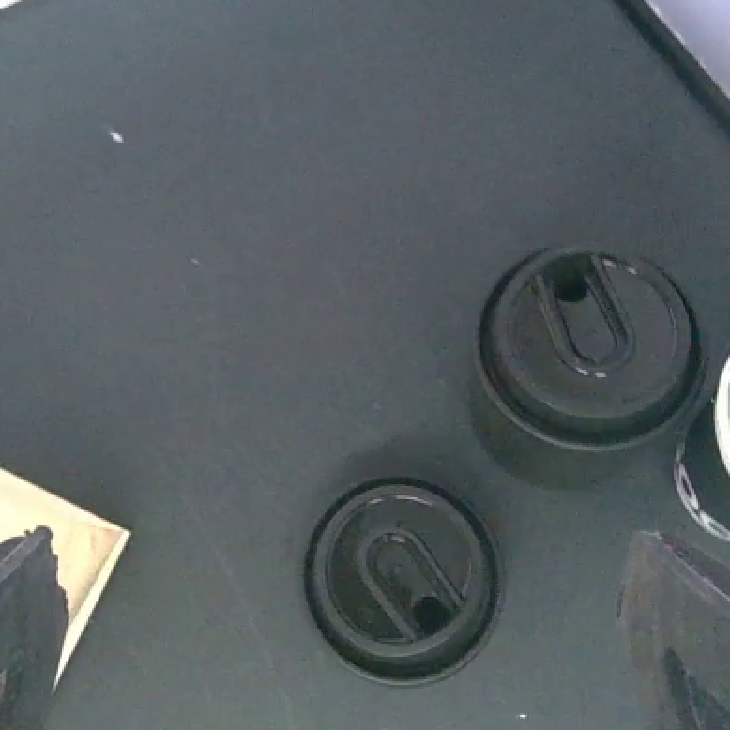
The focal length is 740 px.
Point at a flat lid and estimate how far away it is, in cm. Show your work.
Pixel: (400, 578)
Edges: (318, 532), (484, 631)
Size in the image = sqrt((484 - 318)^2 + (631 - 532)^2) = 193 px
True size ≈ 7.9 cm
Depth = focal length * true size / size in the image = 740 * 7.9 / 193 = 30.3 cm
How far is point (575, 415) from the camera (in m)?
0.265
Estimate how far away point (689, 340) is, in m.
0.271
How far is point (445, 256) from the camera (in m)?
0.404
